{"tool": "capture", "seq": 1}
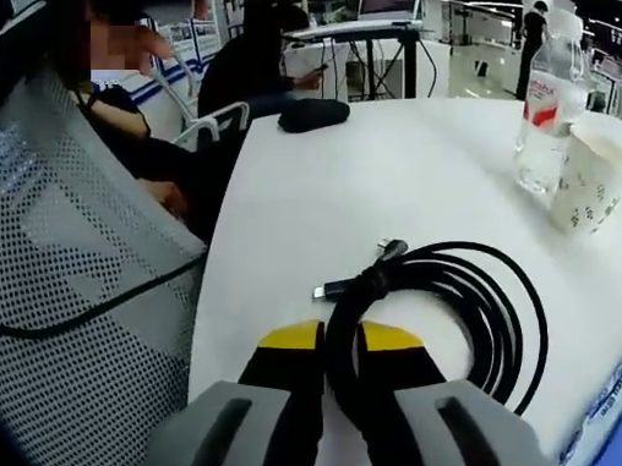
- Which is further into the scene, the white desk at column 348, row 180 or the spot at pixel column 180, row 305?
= white desk at column 348, row 180
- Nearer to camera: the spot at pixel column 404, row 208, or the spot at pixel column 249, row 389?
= spot at pixel column 249, row 389
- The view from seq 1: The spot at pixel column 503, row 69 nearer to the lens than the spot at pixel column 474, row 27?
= yep
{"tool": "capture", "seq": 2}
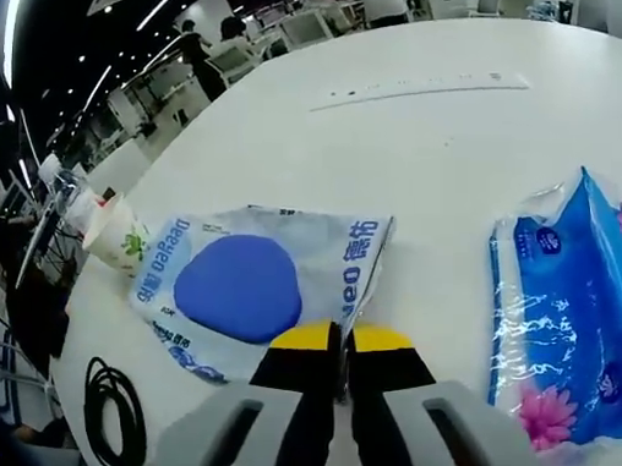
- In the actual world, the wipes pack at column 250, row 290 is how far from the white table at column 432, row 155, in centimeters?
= 16.8
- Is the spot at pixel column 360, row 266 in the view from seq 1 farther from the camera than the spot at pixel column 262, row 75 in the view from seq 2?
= nope
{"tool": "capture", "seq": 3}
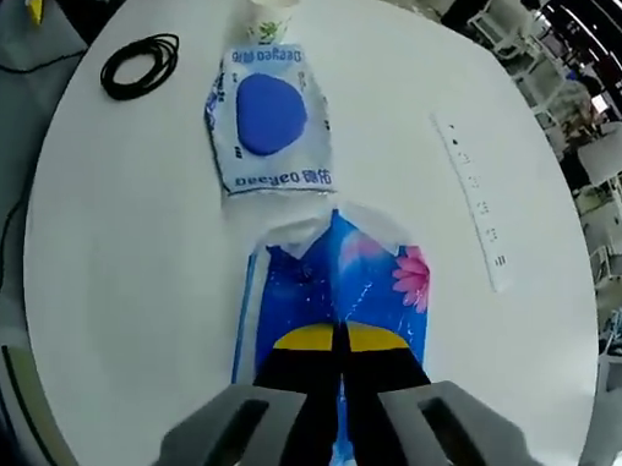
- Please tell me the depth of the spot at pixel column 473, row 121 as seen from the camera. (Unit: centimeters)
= 39.1
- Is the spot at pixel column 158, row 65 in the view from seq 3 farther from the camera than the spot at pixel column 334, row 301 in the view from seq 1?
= yep
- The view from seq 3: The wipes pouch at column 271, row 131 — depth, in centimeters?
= 24.7
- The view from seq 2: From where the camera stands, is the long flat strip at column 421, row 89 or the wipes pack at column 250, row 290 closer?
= wipes pack
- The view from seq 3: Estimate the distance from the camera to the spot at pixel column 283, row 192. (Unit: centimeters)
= 22.5
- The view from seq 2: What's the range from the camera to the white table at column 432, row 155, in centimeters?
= 18.3
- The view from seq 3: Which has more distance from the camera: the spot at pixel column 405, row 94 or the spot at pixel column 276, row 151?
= spot at pixel column 405, row 94
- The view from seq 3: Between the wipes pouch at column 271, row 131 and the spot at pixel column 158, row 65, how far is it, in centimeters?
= 19.1
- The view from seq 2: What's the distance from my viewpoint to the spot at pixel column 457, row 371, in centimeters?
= 9.3
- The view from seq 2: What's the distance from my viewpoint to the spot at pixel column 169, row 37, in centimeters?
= 354.5
